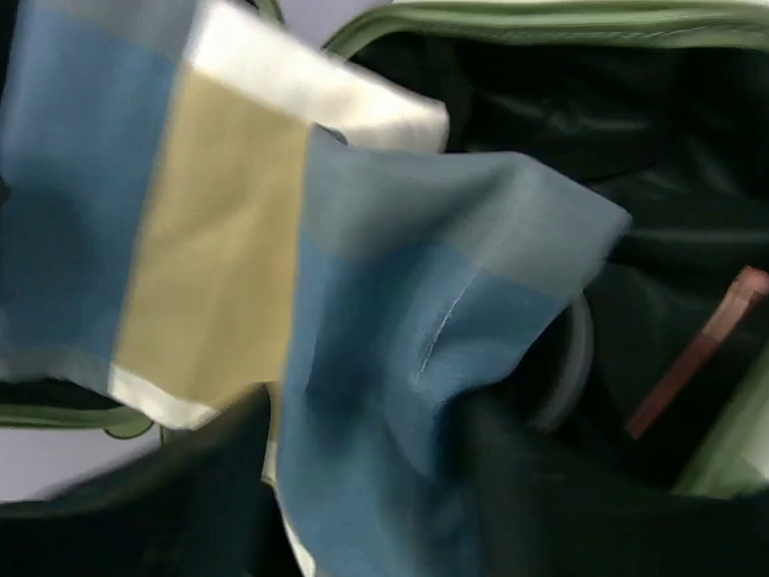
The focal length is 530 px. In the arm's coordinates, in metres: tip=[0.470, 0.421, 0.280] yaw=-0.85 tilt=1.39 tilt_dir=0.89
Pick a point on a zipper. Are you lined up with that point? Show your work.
Zipper: at (679, 23)
Spot straight below the gripper: (367, 389)
Gap right in the picture ≈ 0.096 m
Gap up in the picture ≈ 0.200 m
Picture right, in the arm's axes = (cos(yaw), sin(yaw)) = (cos(-0.85), sin(-0.85)) = (0.660, -0.751)
Picture up, in the arm's axes = (-sin(yaw), cos(yaw)) = (0.751, 0.660)
Move = gap right · picture right + gap up · picture up = 0.096 · (0.660, -0.751) + 0.200 · (0.751, 0.660) = (0.214, 0.060) m
New position = tip + move = (0.470, 0.421) + (0.214, 0.060) = (0.684, 0.481) m
Length of the move = √(0.214² + 0.060²) = 0.222 m
Lined up (within 0.02 m)? 0.222 ≥ 0.02, so no
